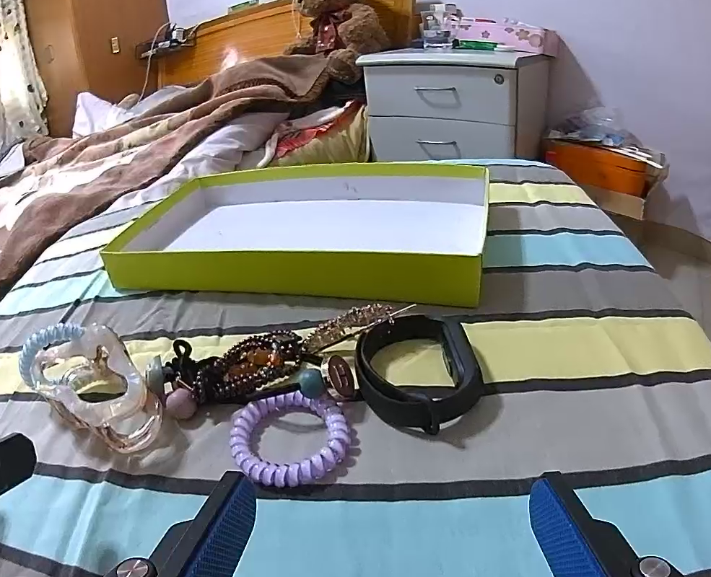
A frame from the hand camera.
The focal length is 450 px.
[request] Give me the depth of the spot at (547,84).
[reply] Close to 45.4 in.
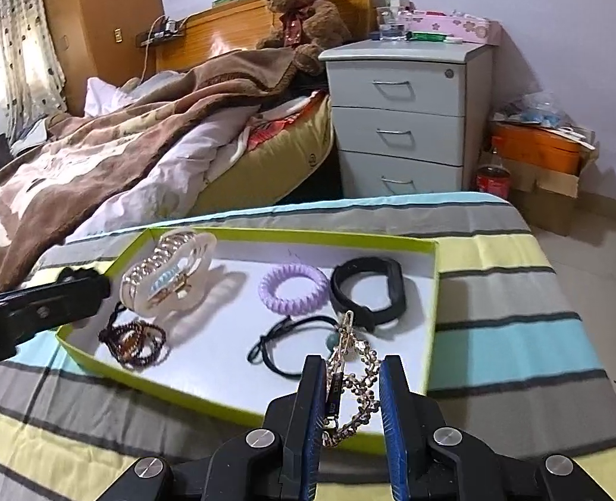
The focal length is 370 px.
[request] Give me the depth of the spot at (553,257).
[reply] Close to 37.0 in.
